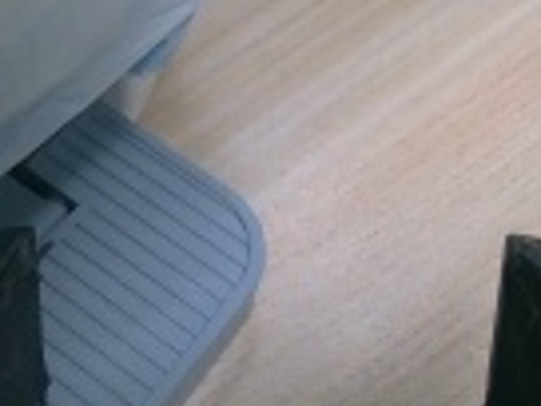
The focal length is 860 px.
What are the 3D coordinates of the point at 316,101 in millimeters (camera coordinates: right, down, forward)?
(7, -17, 152)

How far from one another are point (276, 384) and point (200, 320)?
0.049ft

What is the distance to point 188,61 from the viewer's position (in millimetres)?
157

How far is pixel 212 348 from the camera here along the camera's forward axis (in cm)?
11.2

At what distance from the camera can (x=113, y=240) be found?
116 millimetres

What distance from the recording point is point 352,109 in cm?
15.1

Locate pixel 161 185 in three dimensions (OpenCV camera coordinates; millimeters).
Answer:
(-16, -2, 122)

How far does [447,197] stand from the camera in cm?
14.0

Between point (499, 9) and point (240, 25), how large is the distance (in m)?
0.049

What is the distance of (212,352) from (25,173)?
0.037 meters

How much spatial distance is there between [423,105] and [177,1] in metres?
0.061

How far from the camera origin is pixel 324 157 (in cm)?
14.4

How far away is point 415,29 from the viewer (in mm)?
165

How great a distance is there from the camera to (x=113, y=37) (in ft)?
0.322

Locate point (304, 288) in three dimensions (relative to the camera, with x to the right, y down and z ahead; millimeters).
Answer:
(5, 13, 127)

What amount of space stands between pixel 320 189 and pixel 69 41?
0.191 ft

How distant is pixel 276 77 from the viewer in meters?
0.155
